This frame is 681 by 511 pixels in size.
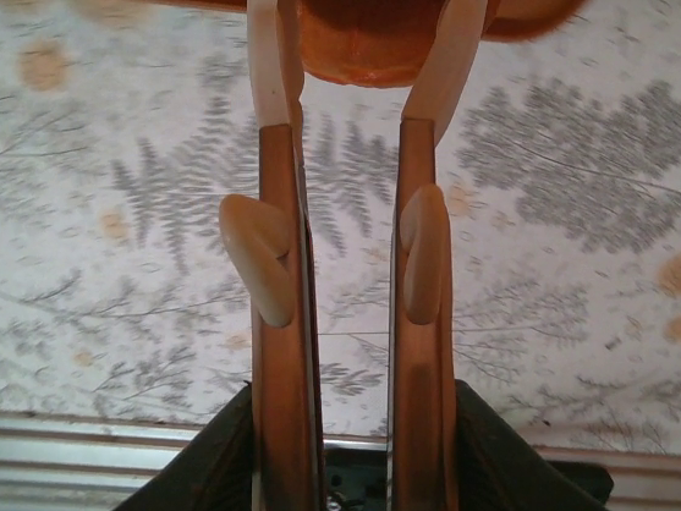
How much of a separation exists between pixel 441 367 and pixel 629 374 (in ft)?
0.932

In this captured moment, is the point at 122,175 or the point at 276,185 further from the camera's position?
the point at 122,175

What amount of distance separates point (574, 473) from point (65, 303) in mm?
348

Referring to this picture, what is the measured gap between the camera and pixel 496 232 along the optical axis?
10.04 inches

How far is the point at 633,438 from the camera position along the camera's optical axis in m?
0.323

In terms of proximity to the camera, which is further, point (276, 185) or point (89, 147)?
point (89, 147)

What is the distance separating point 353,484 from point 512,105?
0.873 ft

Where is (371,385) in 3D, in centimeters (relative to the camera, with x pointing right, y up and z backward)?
(1.9, -8.2, -30.2)

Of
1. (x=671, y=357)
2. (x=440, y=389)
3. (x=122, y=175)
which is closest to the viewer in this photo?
(x=440, y=389)

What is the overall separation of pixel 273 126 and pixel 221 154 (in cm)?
15.7

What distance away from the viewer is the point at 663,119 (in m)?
0.228

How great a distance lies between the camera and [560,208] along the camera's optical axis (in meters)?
0.248

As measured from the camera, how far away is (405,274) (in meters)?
0.078

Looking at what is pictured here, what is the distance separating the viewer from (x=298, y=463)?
7.4 centimetres

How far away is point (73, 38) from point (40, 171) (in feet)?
0.229

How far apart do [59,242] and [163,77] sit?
0.362 feet

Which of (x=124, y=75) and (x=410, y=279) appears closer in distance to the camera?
(x=410, y=279)

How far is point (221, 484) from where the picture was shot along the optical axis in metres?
0.064

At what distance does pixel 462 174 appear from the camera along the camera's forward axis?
0.240m

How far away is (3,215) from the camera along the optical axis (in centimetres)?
25.1

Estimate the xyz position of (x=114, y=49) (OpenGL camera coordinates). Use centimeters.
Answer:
(-10.3, 9.4, -21.4)

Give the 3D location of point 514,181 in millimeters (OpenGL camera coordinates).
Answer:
(89, 38, -242)

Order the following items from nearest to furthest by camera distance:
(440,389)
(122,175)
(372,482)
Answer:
(440,389)
(122,175)
(372,482)
